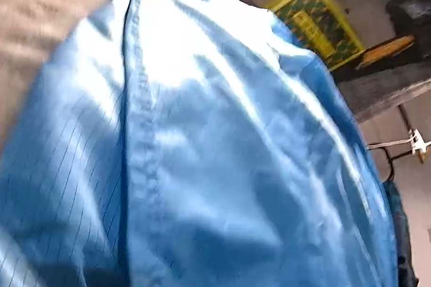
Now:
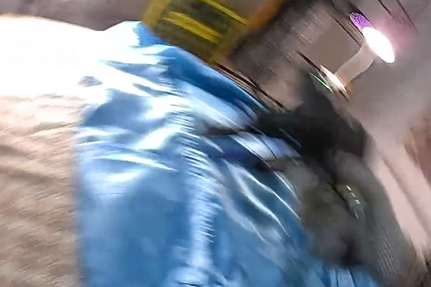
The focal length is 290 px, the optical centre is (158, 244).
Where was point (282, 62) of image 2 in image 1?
[382, 104]
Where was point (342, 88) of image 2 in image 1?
[422, 150]
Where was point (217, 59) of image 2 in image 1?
hidden
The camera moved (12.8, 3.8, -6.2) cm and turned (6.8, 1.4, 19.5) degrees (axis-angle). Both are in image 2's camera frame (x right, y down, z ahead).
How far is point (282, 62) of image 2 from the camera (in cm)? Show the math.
In image 1: (382, 104)
Lens distortion: too large to triangulate
Estimated depth ≈ 94.0 cm
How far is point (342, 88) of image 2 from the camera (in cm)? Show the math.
In image 1: (422, 150)
Lens distortion: too large to triangulate
Estimated depth ≈ 105.6 cm
